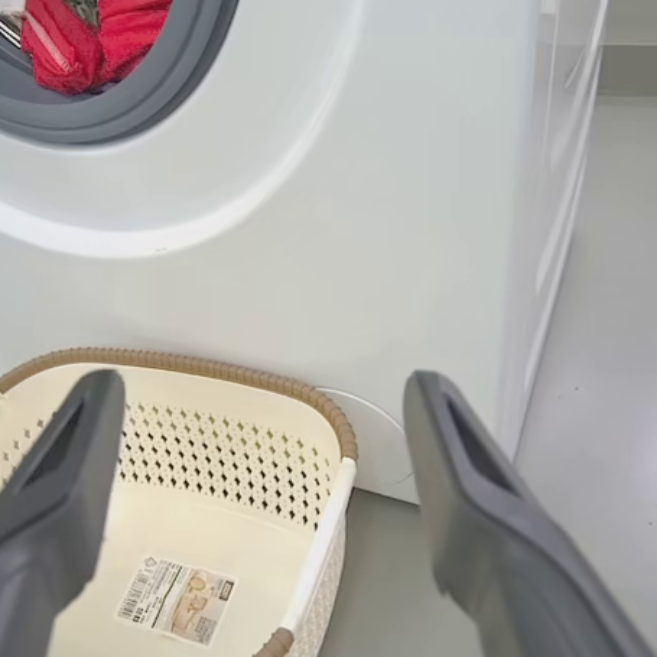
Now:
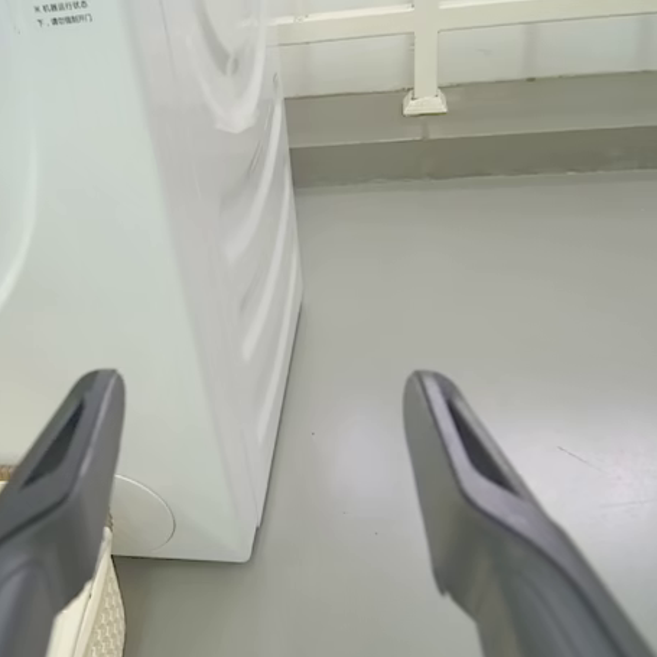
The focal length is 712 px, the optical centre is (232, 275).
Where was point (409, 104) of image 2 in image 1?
out of view
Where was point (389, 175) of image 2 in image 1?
out of view
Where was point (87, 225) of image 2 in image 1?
[412, 95]
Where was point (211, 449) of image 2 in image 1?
[495, 393]
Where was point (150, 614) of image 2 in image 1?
[377, 552]
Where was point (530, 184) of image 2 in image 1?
out of view
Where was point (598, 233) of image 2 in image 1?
out of view
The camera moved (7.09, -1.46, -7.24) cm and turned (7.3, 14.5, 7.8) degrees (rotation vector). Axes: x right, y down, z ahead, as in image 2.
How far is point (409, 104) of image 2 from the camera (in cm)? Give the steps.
In image 1: out of view, so can't triangulate
Estimated depth ≈ 111.7 cm
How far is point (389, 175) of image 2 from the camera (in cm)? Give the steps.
In image 1: out of view, so can't triangulate
Estimated depth ≈ 110.1 cm
